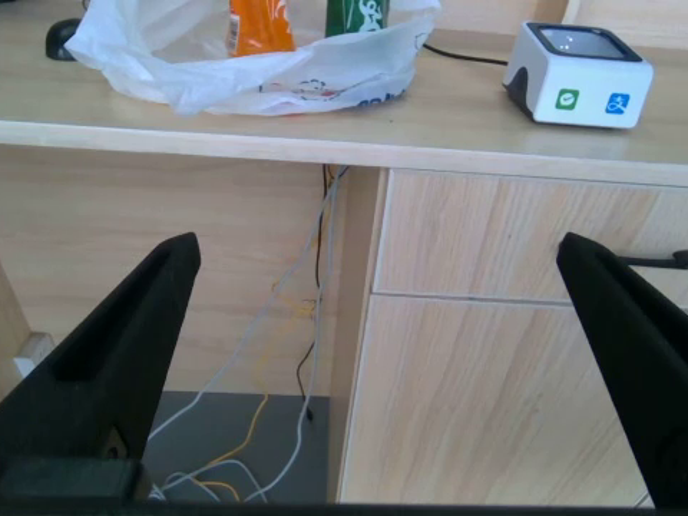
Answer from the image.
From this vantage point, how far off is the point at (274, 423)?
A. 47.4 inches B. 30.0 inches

A

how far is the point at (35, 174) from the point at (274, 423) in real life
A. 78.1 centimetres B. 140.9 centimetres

A

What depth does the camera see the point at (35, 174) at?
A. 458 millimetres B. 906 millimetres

B

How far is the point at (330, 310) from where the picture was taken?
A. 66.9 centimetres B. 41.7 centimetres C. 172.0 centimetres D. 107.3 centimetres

D

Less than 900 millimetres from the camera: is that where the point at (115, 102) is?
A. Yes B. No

A

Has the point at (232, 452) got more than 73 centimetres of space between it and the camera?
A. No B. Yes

B

